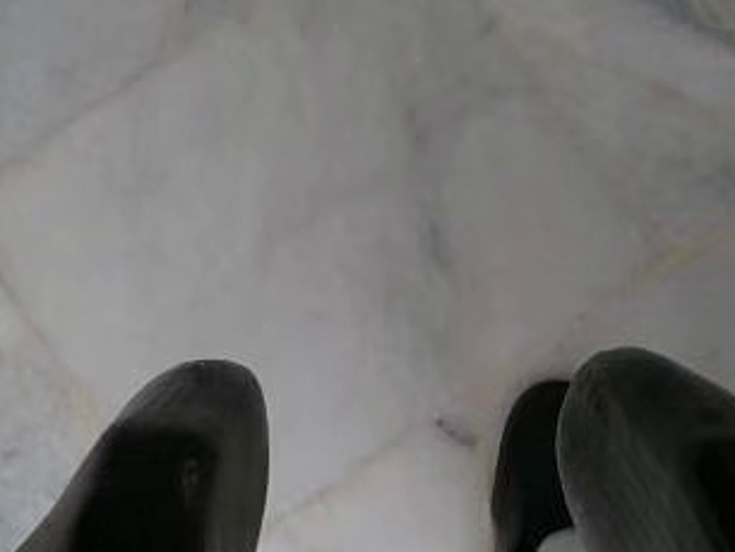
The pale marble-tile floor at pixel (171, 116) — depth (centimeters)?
approximately 70.9 centimeters

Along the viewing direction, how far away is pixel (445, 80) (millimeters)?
approximately 703 millimeters

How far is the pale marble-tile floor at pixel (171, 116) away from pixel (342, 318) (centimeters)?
approximately 18.9 centimeters

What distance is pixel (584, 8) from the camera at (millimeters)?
approximately 707 millimeters

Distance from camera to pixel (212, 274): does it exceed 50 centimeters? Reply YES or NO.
YES

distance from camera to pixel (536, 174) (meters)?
approximately 0.694 meters

